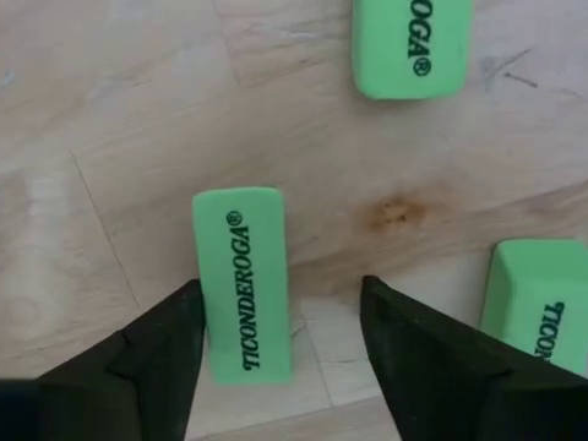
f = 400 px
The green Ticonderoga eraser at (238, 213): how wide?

21 mm

